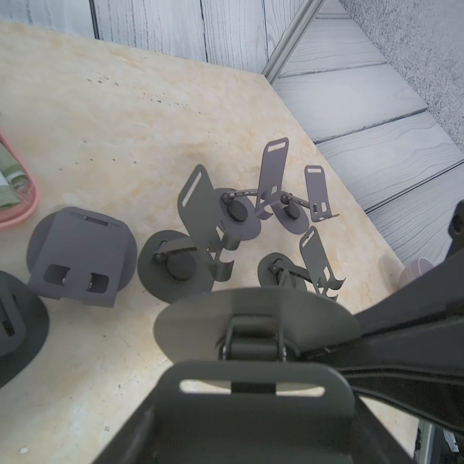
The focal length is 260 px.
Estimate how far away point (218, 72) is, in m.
0.553
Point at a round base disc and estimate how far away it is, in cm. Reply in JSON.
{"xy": [170, 290], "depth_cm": 25.9}
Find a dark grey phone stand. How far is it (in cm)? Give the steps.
Location: (82, 248)
Edge pixels: (74, 299), (89, 211)
Size in pixels = sqrt((89 - 74)^2 + (299 - 211)^2) = 89 px
Physical size ≈ 7.5 cm
Depth = focal length * physical size / size in pixels = 260 * 7.5 / 89 = 21.9 cm
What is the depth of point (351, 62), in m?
0.592
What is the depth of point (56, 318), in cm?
19.8
